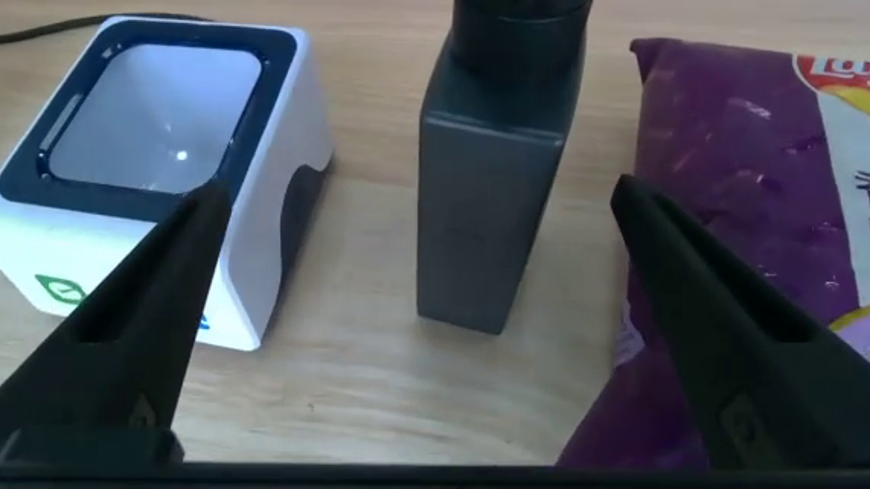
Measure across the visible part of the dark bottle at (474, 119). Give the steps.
True span ~ 3.3 cm
Endpoints: (422, 108), (564, 140)
Span in the image = sqrt((564 - 422)**2 + (140 - 108)**2) = 146 px
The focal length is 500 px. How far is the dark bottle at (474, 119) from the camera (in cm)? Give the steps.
Distance = focal length * true span / span in the image = 500 * 3.3 / 146 = 11.3 cm
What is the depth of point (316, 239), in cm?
22.1
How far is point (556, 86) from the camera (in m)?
0.115
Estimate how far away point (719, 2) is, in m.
0.330
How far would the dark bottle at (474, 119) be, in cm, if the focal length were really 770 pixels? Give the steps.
Distance = focal length * true span / span in the image = 770 * 3.3 / 146 = 17.4 cm
